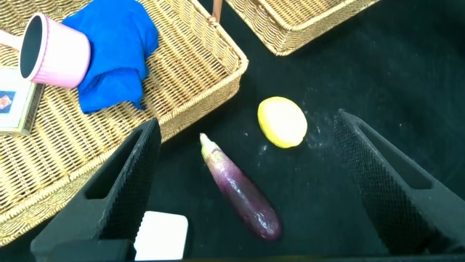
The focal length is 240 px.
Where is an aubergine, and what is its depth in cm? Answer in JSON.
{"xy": [243, 193], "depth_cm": 30.3}
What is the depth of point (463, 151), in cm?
41.3
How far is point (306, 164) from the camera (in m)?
0.368
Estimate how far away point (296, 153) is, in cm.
37.2
